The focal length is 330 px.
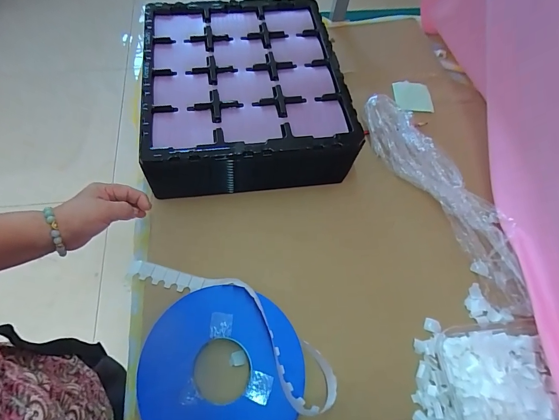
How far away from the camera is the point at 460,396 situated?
44.6 cm

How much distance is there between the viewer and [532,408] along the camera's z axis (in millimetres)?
467

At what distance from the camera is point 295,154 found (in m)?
0.495

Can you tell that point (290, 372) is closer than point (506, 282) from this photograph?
Yes

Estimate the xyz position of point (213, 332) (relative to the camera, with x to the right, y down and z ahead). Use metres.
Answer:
(-0.091, 0.162, 0.440)

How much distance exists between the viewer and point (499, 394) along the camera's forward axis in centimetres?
44.2

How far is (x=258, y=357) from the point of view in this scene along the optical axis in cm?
43.3

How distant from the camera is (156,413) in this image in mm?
392

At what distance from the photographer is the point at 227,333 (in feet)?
1.451

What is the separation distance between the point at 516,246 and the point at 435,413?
0.906 ft

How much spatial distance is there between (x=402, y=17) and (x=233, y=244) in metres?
0.712

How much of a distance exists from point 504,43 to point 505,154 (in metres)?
0.202

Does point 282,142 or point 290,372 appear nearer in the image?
point 290,372

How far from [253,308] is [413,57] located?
0.683 m

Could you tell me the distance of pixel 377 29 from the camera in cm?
82.2

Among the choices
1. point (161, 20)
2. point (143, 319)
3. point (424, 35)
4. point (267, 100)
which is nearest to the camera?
point (143, 319)

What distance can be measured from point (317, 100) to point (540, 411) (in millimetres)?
530

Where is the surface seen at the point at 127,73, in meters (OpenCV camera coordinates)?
(-0.988, -0.881, 1.995)

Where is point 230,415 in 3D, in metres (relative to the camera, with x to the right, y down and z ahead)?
(-0.060, 0.245, 0.402)

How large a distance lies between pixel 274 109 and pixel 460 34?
578 millimetres

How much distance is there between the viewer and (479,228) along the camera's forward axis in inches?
21.79

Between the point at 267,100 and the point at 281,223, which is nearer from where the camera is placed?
the point at 267,100

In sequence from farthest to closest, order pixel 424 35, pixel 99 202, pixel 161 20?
pixel 424 35, pixel 161 20, pixel 99 202
